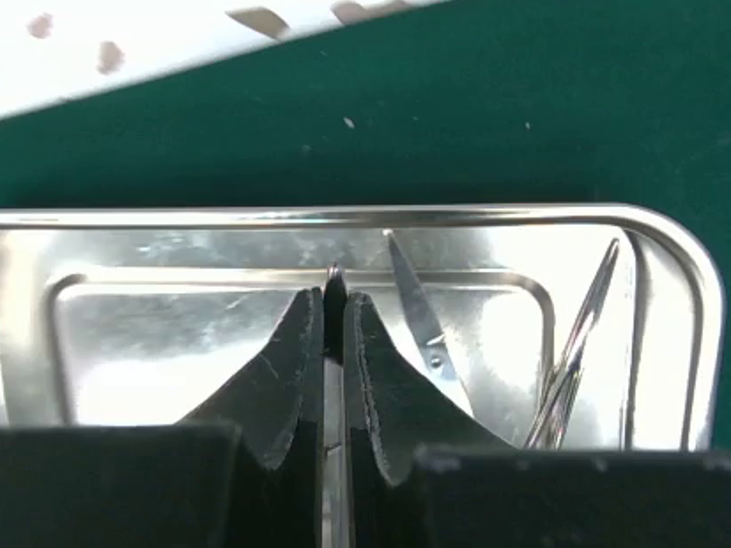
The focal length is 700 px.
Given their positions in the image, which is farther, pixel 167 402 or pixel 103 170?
pixel 167 402

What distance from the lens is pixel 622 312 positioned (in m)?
0.223

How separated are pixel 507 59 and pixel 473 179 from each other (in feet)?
0.122

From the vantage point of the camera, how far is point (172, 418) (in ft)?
0.823

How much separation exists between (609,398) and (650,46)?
0.366 feet

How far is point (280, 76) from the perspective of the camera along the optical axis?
211 millimetres

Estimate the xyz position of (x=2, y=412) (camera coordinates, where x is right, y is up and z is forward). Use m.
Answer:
(-0.133, -0.051, 0.252)

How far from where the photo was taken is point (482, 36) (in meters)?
0.202

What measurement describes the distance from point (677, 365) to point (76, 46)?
21.0 cm

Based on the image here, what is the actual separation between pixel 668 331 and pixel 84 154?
192 mm

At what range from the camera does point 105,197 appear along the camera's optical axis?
0.228 meters

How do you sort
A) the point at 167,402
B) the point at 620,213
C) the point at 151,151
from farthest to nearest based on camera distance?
the point at 167,402 → the point at 151,151 → the point at 620,213

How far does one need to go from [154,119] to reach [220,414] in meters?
0.158

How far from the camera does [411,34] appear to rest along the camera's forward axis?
0.669 feet

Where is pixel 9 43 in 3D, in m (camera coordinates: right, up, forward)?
(-0.115, 0.074, 0.215)

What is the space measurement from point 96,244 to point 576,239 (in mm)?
156

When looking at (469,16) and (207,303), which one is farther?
(207,303)

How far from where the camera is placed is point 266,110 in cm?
21.5

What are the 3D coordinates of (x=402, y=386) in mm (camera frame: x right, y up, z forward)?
(5, -15, 94)

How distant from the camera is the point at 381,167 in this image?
0.712 ft

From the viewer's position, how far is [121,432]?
34 millimetres

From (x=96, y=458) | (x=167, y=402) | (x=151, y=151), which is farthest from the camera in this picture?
(x=167, y=402)
